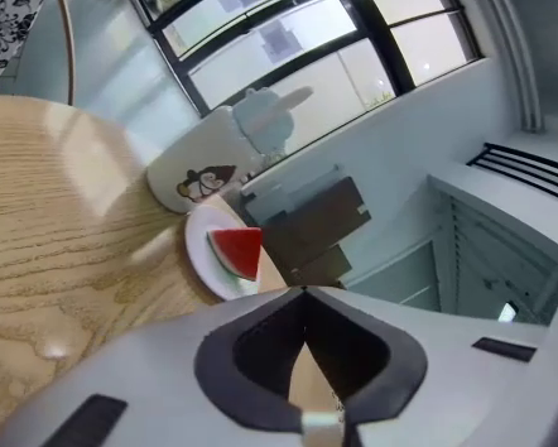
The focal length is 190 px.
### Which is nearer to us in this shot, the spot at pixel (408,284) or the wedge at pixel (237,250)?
The wedge at pixel (237,250) is closer to the camera.

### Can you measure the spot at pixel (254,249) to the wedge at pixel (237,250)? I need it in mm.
About 21 mm.

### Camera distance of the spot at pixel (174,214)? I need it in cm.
Looks like 21.7 cm.

